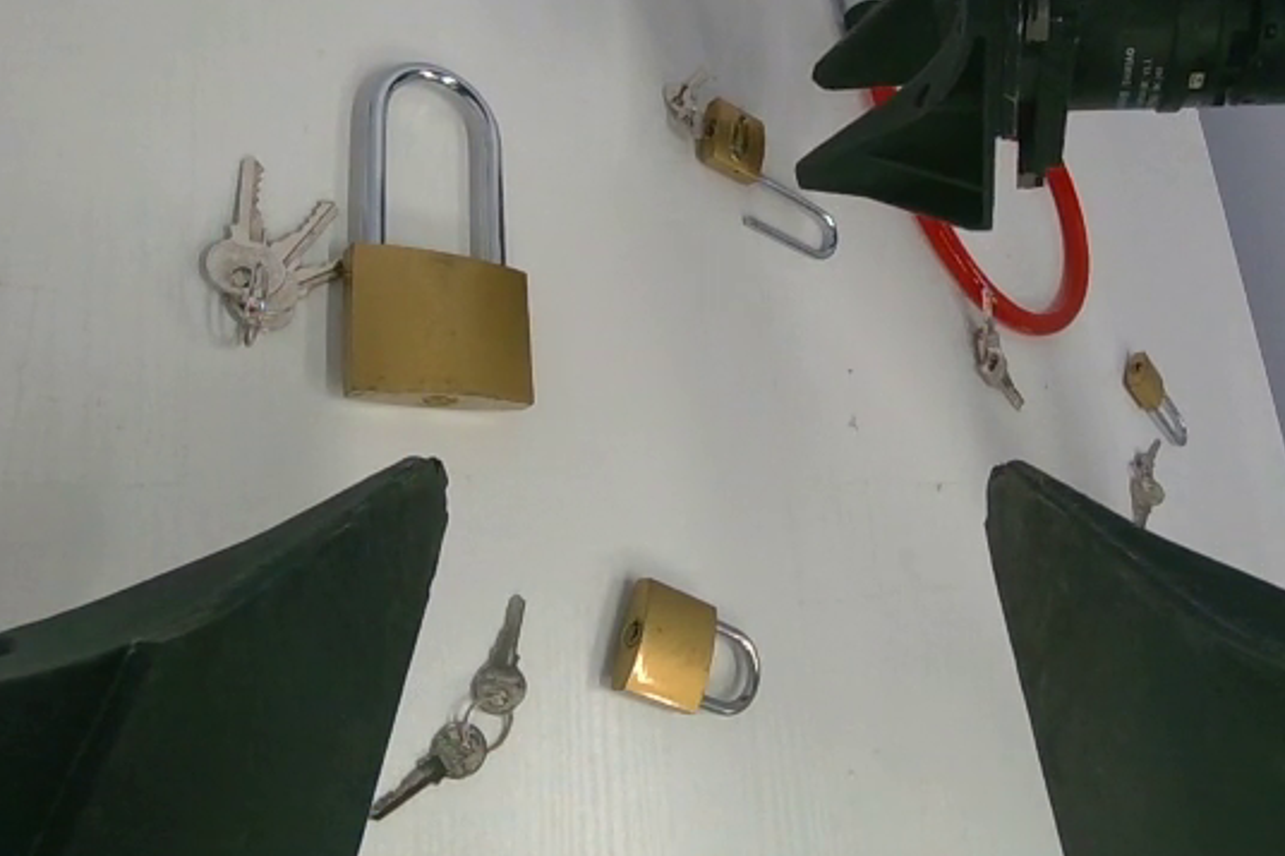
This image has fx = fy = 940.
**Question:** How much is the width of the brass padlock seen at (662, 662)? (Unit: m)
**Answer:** 0.035 m

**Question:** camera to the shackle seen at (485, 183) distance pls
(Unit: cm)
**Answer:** 31.4 cm

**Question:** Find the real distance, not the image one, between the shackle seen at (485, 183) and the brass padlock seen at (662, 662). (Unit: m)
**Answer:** 0.169 m

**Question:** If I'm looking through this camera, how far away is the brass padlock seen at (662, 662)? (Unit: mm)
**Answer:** 300 mm

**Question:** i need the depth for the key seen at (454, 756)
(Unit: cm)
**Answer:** 26.0 cm

